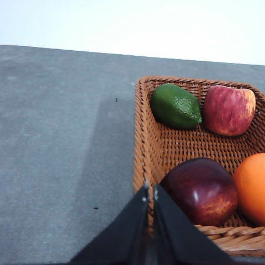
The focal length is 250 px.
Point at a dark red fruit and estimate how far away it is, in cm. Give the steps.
Location: (201, 190)
Opposite edges: (181, 163), (228, 219)
Size in pixels = √((228 − 181)² + (219 − 163)²) = 73 px
Real size ≈ 5.9 cm
Distance from the camera = focal length × real size / size in pixels = 250 × 5.9 / 73 = 20.2 cm
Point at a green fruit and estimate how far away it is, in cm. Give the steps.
Location: (175, 106)
Opposite edges: (151, 93), (200, 121)
Size in pixels = √((200 − 151)² + (121 − 93)²) = 56 px
Real size ≈ 8.4 cm
Distance from the camera = focal length × real size / size in pixels = 250 × 8.4 / 56 = 37.5 cm
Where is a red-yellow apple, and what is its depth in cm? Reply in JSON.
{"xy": [229, 109], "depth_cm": 33.2}
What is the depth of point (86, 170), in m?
0.302
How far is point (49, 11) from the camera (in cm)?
63.0
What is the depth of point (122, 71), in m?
0.594
